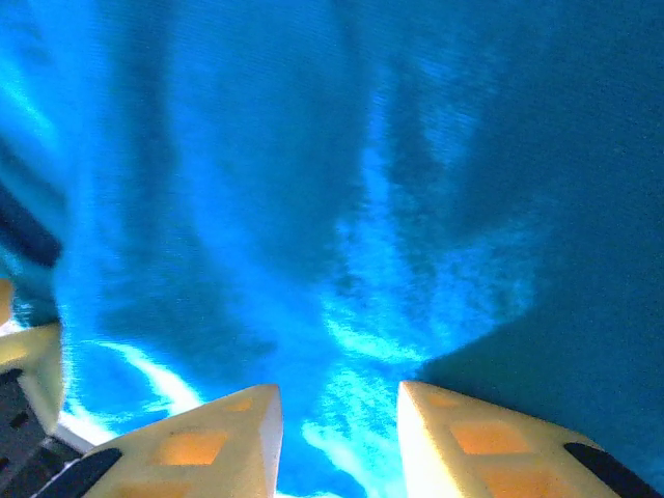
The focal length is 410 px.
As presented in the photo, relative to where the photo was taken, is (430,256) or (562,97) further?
(430,256)

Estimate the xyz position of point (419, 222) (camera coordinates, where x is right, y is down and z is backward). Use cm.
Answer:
(1.5, -0.5, -7.2)

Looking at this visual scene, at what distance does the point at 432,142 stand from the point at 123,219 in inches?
3.23

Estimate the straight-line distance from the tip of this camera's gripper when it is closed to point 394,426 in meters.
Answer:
0.02

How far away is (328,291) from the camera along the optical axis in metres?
0.09

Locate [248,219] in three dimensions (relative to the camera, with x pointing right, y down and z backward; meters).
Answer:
(-0.019, -0.007, -0.090)

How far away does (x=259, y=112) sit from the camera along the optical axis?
7.7 cm

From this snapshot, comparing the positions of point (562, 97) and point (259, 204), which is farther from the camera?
point (259, 204)

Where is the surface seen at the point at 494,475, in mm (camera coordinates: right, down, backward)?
(23, 33, -58)

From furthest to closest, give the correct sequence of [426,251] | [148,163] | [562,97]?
[148,163] > [426,251] > [562,97]

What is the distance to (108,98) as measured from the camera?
8.9 centimetres

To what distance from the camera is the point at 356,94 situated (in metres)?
0.07

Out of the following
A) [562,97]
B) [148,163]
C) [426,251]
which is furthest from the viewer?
[148,163]

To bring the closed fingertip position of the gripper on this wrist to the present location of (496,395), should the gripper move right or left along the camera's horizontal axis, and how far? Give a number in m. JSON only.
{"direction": "right", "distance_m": 0.032}

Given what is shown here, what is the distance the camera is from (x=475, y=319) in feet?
0.25

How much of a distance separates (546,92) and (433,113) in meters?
0.02

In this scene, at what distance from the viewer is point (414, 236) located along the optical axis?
7.4 centimetres

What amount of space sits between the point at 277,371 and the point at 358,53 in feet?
0.28

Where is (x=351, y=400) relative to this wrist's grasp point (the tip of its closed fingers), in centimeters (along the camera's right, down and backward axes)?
(0.3, 0.4, -1.3)

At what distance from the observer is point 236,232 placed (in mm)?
94

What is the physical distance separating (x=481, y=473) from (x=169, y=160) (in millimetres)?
87

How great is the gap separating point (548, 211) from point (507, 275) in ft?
0.04

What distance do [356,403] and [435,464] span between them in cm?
4.4

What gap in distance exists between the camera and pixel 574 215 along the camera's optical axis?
6.0 centimetres

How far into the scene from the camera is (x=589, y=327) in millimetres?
67

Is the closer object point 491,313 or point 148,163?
point 491,313

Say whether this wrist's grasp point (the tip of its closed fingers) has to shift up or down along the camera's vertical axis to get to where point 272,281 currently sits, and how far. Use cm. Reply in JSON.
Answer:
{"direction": "up", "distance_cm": 2.8}
